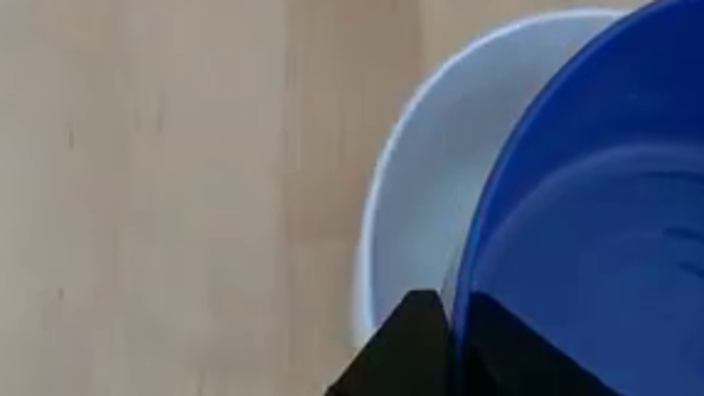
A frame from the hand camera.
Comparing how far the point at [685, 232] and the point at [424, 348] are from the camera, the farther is the point at [685, 232].
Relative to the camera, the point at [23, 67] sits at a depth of 8.7 in.
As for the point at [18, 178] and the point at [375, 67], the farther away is the point at [375, 67].
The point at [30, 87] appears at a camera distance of 8.7 in.
